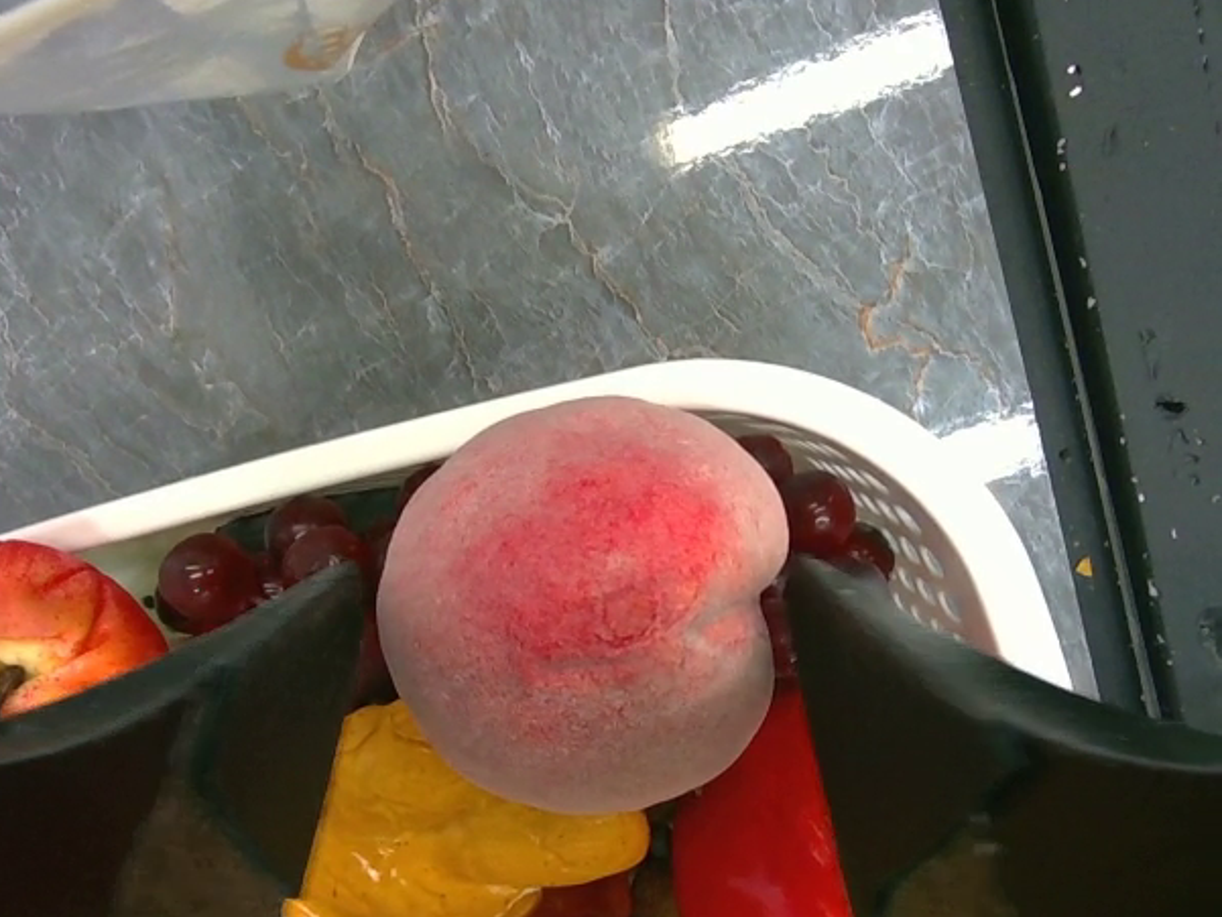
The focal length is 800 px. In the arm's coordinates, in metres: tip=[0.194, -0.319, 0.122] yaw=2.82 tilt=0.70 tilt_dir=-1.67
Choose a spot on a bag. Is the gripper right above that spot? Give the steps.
Bag: pixel (5, 51)
Going straight down, the gripper lands at: (573, 580)
Gap right in the picture ≈ -0.205 m
Gap up in the picture ≈ 0.133 m
Picture right, in the arm's axes = (cos(yaw), sin(yaw)) = (cos(2.82), sin(2.82)) = (-0.949, 0.316)
Picture up, in the arm's axes = (-sin(yaw), cos(yaw)) = (-0.316, -0.949)
Move = gap right × picture right + gap up × picture up = -0.205 × (-0.949, 0.316) + 0.133 × (-0.316, -0.949) = (0.153, -0.191) m
Goal = tip + move = (0.194, -0.319) + (0.153, -0.191) = (0.347, -0.510) m
Length of the move = √(0.153² + (-0.191)²) = 0.245 m
Lined up (within 0.02 m)? 0.245 ≥ 0.02, so no
